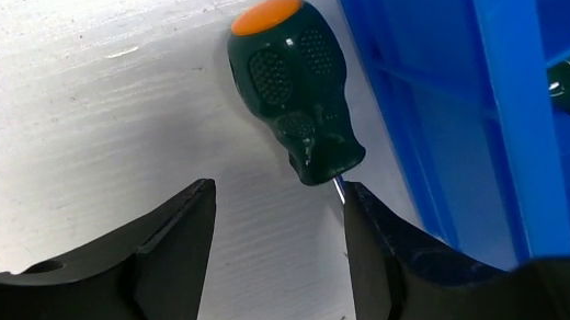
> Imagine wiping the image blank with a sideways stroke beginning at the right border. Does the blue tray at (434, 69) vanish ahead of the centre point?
yes
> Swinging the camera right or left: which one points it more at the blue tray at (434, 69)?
right
